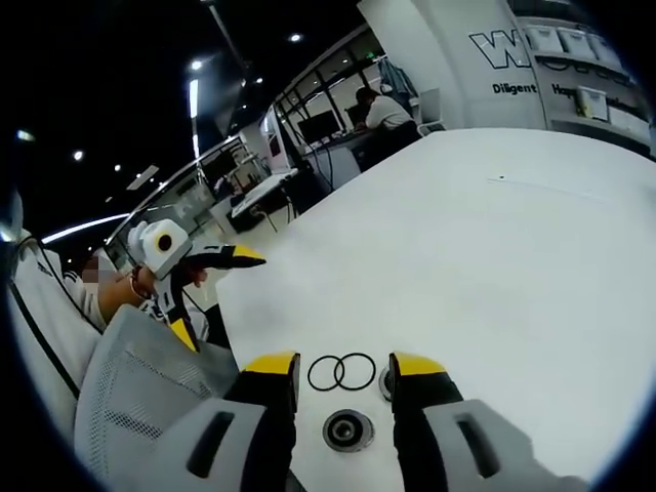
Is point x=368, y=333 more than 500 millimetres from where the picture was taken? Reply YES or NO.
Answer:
NO
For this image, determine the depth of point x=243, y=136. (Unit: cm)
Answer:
Estimated at 450.0 centimetres.
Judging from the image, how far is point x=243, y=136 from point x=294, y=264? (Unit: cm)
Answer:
Around 549.5 centimetres, point to point.
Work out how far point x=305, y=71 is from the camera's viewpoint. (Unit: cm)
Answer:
Roughly 316.0 centimetres.
